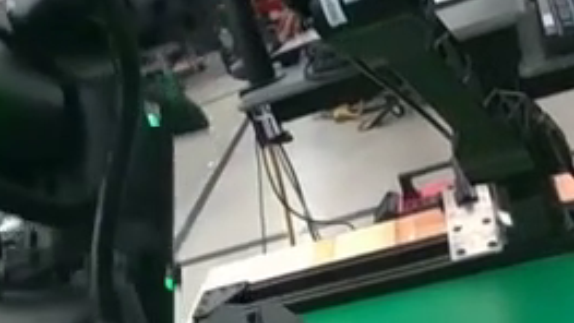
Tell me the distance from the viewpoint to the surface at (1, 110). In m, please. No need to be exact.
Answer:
Maybe 0.21 metres.
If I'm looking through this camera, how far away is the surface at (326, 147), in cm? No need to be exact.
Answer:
I'd estimate 396 centimetres.
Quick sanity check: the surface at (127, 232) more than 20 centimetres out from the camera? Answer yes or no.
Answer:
Yes
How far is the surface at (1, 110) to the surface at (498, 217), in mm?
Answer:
My estimate is 634 millimetres.
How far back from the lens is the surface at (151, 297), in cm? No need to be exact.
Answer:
About 24 centimetres.
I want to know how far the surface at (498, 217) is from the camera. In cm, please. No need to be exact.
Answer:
About 76 centimetres from the camera.
